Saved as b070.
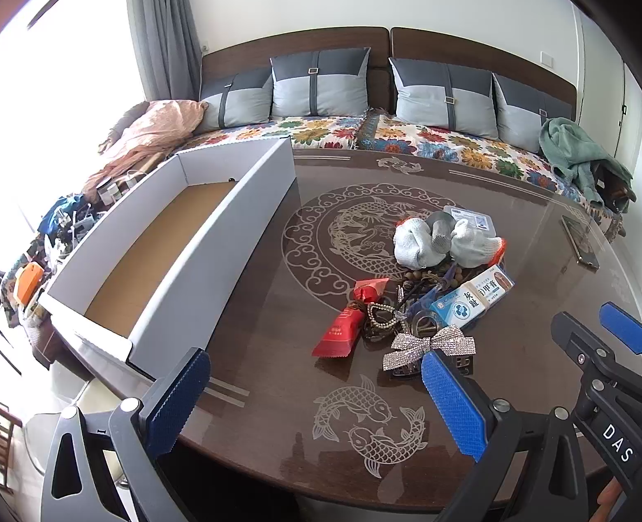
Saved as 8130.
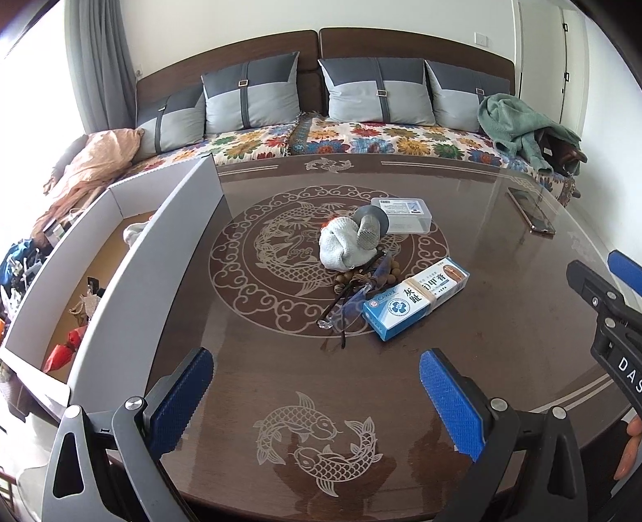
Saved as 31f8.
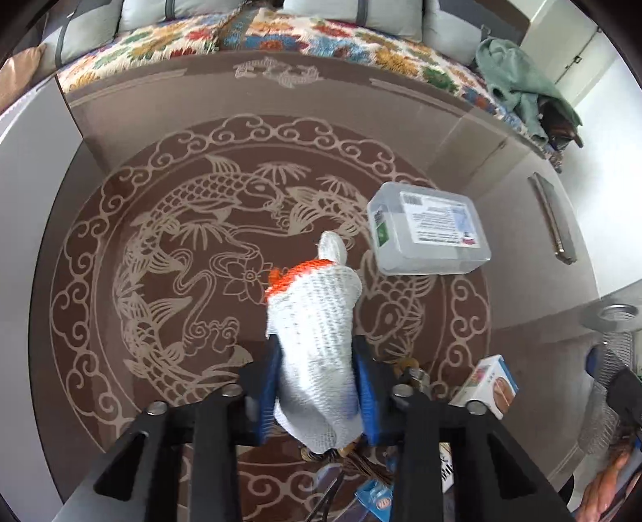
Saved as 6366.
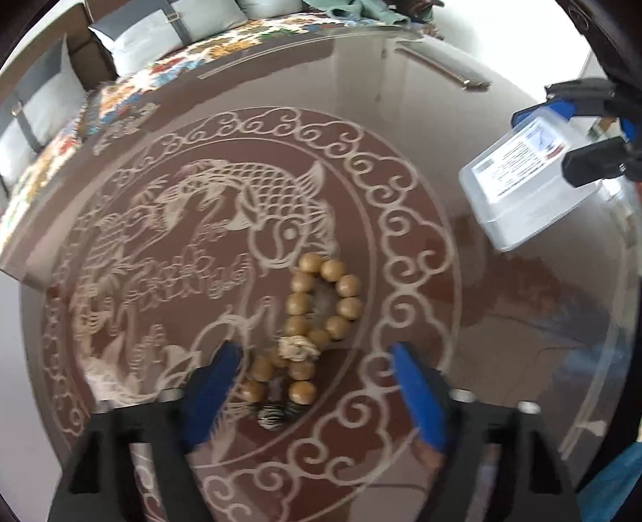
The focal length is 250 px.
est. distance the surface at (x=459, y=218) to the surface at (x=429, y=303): 68 mm.
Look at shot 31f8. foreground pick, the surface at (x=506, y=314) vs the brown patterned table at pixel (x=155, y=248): The brown patterned table at pixel (x=155, y=248).
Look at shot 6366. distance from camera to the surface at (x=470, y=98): 241 mm.
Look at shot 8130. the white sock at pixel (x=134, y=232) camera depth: 354 mm.
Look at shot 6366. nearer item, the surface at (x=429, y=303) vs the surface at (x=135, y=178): The surface at (x=429, y=303).
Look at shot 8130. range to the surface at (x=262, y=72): 1076 mm.
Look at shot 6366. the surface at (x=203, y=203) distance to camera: 164 mm.
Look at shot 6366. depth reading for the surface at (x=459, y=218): 157 mm.
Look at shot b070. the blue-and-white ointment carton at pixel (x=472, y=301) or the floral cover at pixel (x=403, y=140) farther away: The floral cover.
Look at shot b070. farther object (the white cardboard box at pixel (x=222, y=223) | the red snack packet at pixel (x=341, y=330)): The white cardboard box.
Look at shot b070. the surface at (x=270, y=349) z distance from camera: 270 mm.
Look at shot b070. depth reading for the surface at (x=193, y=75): 1350 mm.
